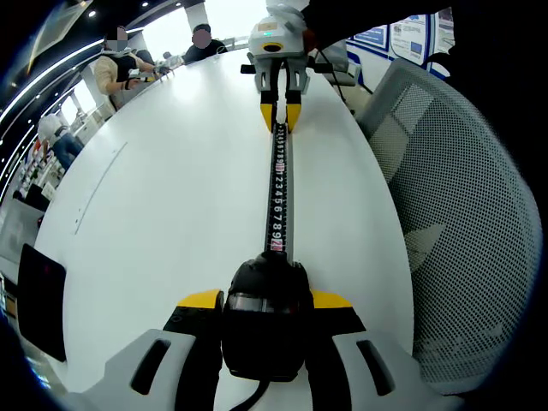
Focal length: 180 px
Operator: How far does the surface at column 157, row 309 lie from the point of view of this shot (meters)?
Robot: 0.149 meters
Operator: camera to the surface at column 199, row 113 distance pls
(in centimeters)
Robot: 37.9 centimeters
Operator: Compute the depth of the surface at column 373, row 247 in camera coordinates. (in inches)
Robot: 6.6 inches
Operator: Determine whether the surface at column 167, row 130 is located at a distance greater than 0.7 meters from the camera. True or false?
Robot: False
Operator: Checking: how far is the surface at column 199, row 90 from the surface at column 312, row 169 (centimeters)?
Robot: 53.9 centimeters
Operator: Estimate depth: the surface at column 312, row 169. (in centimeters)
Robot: 23.4 centimeters
